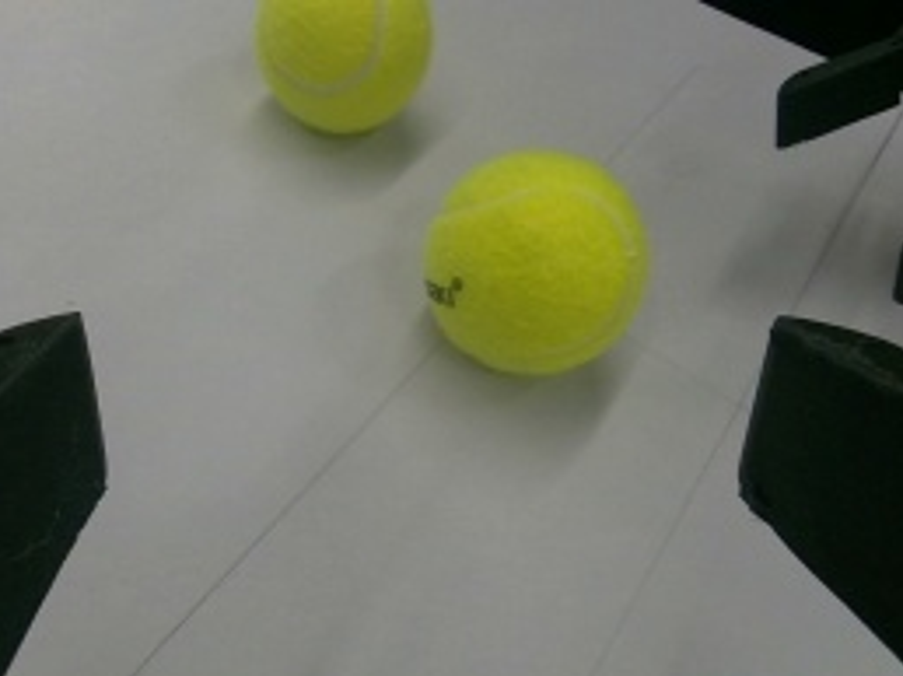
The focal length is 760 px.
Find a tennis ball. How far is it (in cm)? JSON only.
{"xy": [341, 47], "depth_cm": 26.0}
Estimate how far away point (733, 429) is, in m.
0.252
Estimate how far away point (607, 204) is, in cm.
20.7
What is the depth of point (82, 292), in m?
0.244
